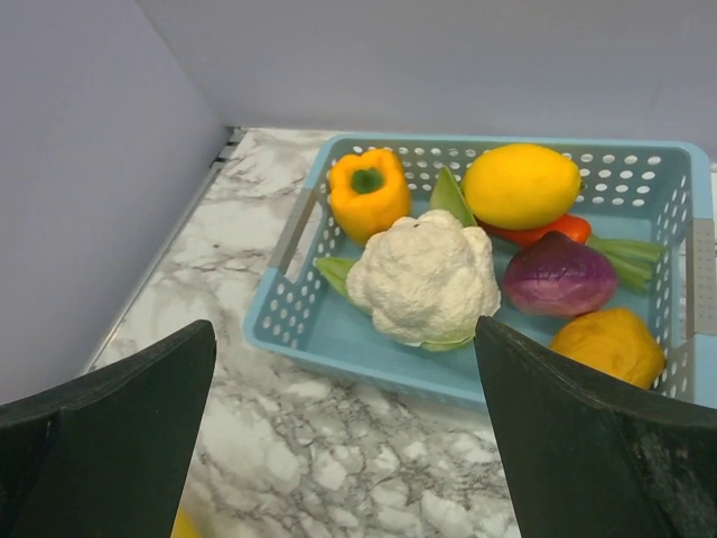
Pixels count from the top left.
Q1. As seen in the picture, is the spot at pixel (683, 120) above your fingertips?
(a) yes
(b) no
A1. a

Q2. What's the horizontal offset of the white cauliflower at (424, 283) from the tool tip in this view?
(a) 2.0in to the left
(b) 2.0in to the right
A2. b

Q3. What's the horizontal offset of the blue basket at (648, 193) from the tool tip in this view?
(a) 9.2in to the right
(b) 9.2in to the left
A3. a

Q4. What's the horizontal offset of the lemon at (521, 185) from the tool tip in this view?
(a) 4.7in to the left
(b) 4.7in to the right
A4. b

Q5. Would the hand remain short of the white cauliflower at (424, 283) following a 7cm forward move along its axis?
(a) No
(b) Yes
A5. b

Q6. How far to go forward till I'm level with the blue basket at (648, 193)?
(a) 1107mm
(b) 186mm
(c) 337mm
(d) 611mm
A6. b

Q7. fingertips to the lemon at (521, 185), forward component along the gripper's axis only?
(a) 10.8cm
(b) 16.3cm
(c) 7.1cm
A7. b

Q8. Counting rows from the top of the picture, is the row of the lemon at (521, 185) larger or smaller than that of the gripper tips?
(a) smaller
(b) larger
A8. a

